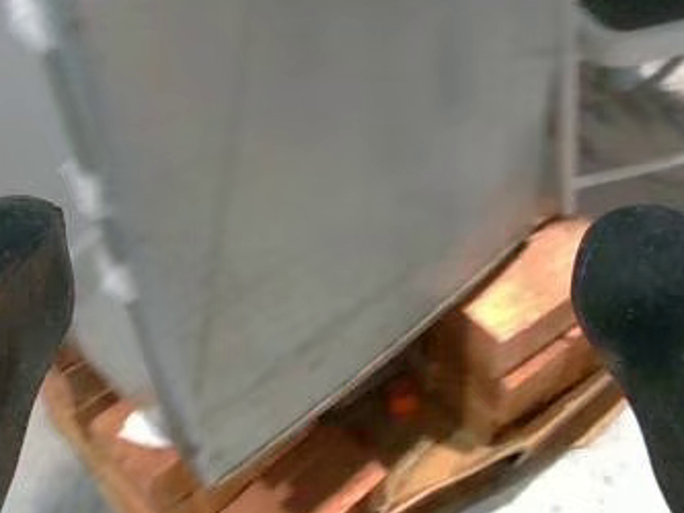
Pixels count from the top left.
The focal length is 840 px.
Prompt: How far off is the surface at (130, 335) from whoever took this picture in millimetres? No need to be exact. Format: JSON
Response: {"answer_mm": 577}

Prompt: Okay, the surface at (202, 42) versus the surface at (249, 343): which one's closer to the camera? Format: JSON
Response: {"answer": "surface at (202, 42)"}

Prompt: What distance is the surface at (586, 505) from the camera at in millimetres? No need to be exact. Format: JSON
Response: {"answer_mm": 899}

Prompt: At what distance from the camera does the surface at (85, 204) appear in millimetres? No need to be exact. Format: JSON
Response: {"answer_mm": 470}

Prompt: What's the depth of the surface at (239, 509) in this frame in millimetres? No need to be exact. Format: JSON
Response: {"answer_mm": 833}

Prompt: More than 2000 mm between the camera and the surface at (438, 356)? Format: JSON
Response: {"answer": false}

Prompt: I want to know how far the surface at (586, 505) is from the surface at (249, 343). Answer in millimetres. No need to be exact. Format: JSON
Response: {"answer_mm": 463}

